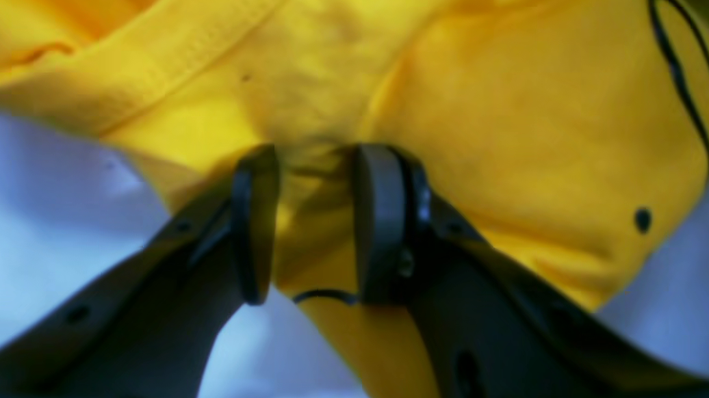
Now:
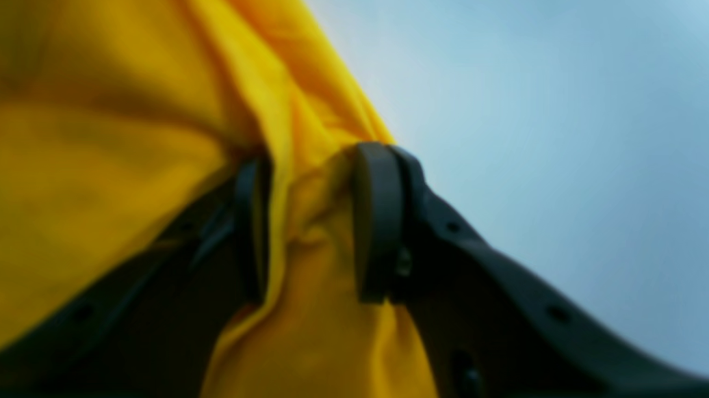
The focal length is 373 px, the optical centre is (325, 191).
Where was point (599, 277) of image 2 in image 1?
out of view
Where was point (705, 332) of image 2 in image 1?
out of view
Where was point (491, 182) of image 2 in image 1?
out of view
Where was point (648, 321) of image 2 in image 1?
out of view
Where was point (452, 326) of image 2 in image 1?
on the gripper
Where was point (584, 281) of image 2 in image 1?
out of view
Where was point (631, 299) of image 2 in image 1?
out of view
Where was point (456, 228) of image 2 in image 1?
on the gripper
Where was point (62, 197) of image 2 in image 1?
out of view
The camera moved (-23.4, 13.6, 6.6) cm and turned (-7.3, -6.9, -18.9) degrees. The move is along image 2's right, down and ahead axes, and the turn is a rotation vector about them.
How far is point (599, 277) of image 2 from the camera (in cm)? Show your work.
Match in image 1: out of view, so can't triangulate
Depth ≈ 11.9 cm
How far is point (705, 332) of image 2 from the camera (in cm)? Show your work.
Match in image 1: out of view, so can't triangulate
Depth ≈ 11.5 cm
